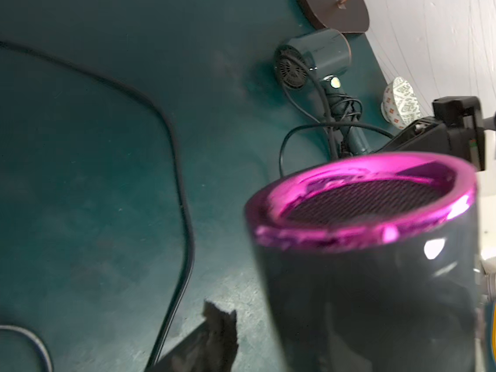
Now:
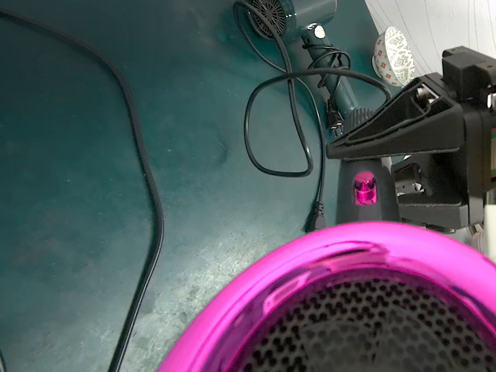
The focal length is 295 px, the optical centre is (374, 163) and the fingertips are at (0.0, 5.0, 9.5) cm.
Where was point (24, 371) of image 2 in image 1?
out of view
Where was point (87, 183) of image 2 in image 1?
[135, 212]
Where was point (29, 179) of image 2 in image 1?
[90, 208]
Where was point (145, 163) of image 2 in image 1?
[182, 196]
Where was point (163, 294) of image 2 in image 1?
[189, 318]
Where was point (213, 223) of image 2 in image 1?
[236, 253]
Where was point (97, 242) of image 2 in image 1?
[138, 266]
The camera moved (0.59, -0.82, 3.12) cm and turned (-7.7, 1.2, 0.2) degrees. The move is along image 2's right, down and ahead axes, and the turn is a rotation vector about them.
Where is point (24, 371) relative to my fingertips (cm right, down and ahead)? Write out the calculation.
Same point in image 1: out of view, so can't triangulate
Depth ≈ 19.1 cm
Right of the camera ≈ -22.7 cm
Down from the camera ≈ 12.7 cm
Offset = (right, down, depth) − fingertips = (-22.7, 12.7, 19.1) − (0.0, 5.0, 9.5) = (-22.7, 7.7, 9.6) cm
Would the fingertips close on that exact spot? no
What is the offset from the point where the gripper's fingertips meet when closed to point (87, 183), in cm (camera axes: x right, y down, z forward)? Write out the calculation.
Same point in image 1: (135, 212)
Lens distortion: small
Without the rotation = (135, 212) rotated by (7.7, -1.2, -0.2) degrees = (128, 173)
Parallax in x = 128 − 87 = 41 px
Pixels from centre = 128 − 374 = -246 px
Depth = (focal length × move right − pixels from centre × move ahead) / parallax = (295 × 0.59 − (-246) × 3.12) / 41 = (174.05 − (-767.52)) / 41 = 941.57 / 41 = 23.0 cm
Right of the camera = (x − centre x) × depth / focal length = (87 − 374) × 23.0 / 295 = -22.4 cm
Down from the camera = (y − centre y) × depth / focal length = (183 − 163) × 23.0 / 295 = 1.6 cm
Offset = (right, down, depth) − fingertips = (-22.4, 1.6, 23.0) − (0.0, 5.0, 9.5) = (-22.4, -3.4, 13.5) cm
Would the fingertips close on that exact spot? no
